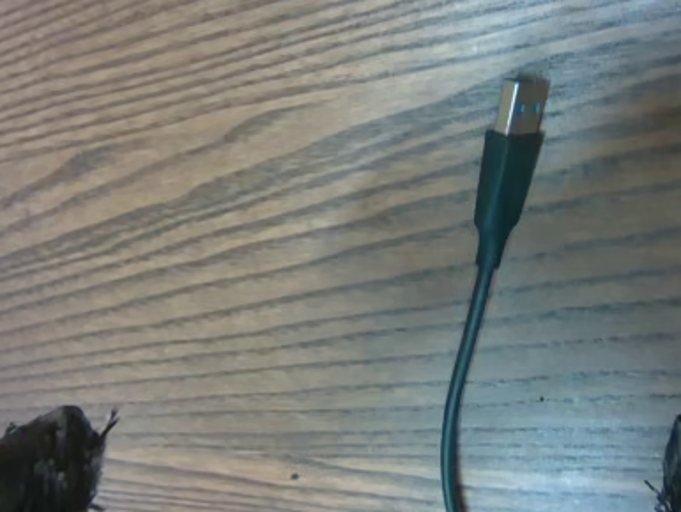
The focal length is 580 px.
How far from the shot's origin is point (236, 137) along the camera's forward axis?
7.09 inches

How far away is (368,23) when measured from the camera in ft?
0.50

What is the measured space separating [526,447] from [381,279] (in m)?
0.07

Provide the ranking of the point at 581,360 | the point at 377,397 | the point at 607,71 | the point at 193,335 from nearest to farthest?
1. the point at 607,71
2. the point at 581,360
3. the point at 377,397
4. the point at 193,335

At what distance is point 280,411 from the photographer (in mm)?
207

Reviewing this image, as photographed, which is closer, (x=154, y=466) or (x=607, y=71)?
(x=607, y=71)

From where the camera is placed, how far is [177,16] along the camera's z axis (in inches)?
6.93

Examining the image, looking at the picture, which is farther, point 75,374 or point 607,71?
point 75,374

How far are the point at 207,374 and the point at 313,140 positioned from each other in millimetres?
99

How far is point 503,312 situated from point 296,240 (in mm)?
67

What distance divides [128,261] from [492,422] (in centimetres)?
13.9

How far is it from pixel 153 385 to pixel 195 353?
2.8 centimetres

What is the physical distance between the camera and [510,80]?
137 mm

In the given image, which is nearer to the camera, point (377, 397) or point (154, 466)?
point (377, 397)

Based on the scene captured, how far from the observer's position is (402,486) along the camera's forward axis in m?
0.19

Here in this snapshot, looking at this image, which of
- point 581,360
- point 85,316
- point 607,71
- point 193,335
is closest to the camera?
point 607,71

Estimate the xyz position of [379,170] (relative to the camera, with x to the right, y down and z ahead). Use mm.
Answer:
(11, -24, 163)

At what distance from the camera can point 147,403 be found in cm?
23.4

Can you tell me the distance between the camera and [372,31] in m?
0.15

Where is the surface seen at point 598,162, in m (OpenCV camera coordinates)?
(0.065, -0.023, 0.137)

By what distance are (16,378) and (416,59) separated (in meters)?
0.23

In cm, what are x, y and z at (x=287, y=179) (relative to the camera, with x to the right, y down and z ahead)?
(-1.6, -2.3, 17.7)

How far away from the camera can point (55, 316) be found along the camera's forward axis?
24.1 cm
